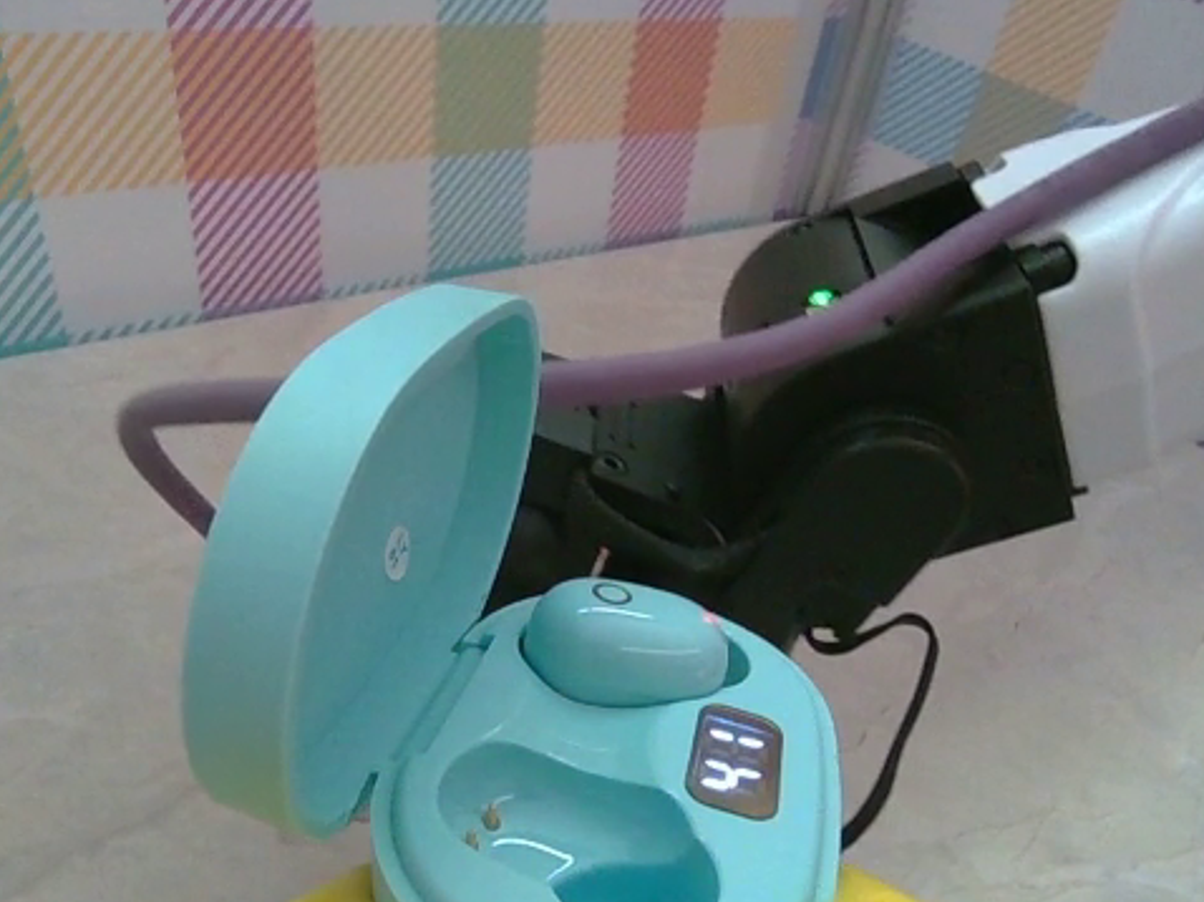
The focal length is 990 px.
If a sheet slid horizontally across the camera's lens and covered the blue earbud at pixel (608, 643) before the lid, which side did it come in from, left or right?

right

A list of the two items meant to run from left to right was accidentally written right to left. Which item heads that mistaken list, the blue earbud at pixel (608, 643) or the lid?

the blue earbud

